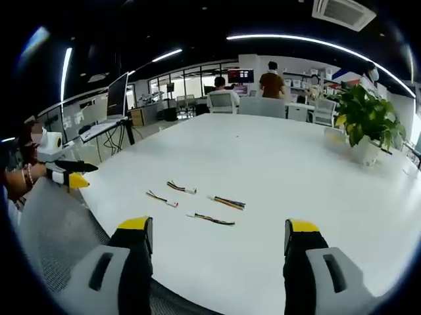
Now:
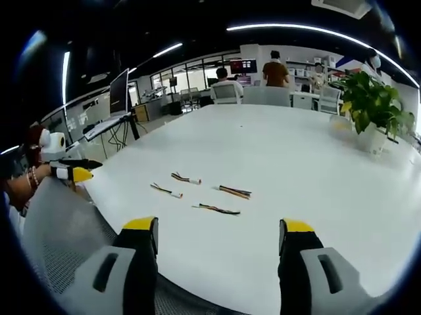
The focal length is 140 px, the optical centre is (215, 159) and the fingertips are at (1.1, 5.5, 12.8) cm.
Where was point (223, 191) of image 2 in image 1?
[217, 201]
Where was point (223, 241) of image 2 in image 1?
[218, 250]
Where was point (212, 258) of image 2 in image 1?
[208, 267]
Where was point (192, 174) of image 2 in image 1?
[187, 184]
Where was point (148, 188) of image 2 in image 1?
[143, 195]
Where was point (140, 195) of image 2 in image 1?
[135, 201]
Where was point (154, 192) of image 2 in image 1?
[149, 200]
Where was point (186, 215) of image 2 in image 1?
[181, 224]
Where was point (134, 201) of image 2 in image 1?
[129, 207]
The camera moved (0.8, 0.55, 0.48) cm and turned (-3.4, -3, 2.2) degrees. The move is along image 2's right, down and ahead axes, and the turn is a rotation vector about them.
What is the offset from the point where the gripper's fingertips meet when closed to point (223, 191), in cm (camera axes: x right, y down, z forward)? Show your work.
In image 1: (217, 201)
Lens distortion: small
With the camera's turn undone = (217, 201) rotated by (3.4, 3, -2.2) degrees = (226, 192)
Shift in x = 226 − 223 = 3 px, too small to triangulate
Depth by eye ≈ 28.5 cm
Right of the camera = (x − centre x) × depth ÷ focal length = (223 − 215) × 28.5 ÷ 140 = 1.6 cm
Down from the camera = (y − centre y) × depth ÷ focal length = (191 − 159) × 28.5 ÷ 140 = 6.5 cm
Offset = (right, down, depth) − fingertips = (1.6, 6.5, 28.5) − (1.1, 5.5, 12.8) = (0.5, 1.0, 15.7) cm
Between the fingers? no
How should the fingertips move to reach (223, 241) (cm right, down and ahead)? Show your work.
In image 1: (218, 250)
Lens distortion: too large to triangulate
Depth by eye ≈ 18.8 cm
Right of the camera ≈ 1.2 cm
Down from the camera ≈ 12.6 cm
Offset = (right, down, depth) − fingertips = (1.2, 12.6, 18.8) − (1.1, 5.5, 12.8) = (0.1, 7.1, 6.0) cm
Between the fingers? no
